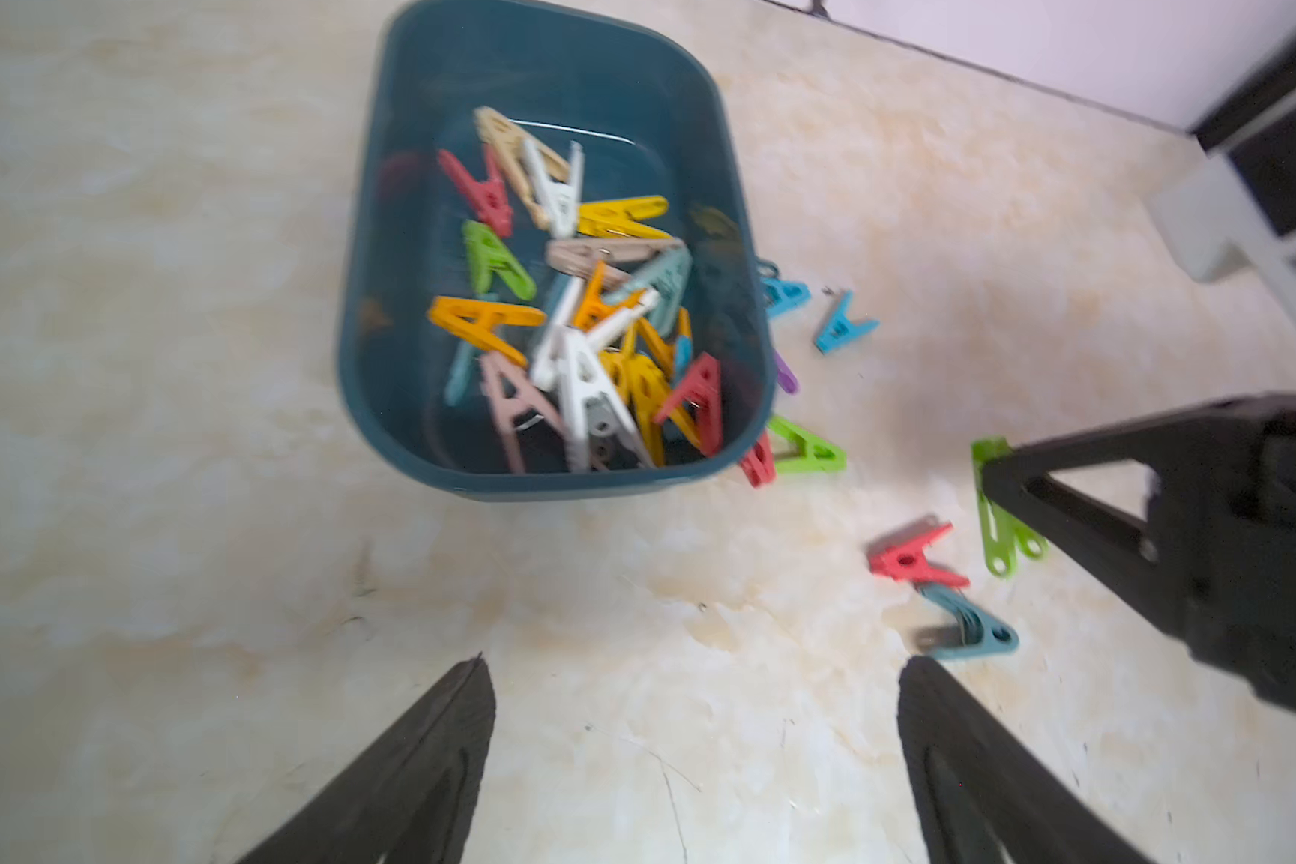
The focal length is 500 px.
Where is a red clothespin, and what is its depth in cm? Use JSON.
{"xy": [484, 193], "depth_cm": 26.7}
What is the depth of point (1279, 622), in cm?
13.1
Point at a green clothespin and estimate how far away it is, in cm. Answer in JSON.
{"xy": [489, 259], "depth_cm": 25.4}
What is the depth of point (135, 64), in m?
0.26
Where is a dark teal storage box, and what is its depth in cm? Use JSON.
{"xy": [600, 84], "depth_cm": 29.9}
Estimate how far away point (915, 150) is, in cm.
43.4
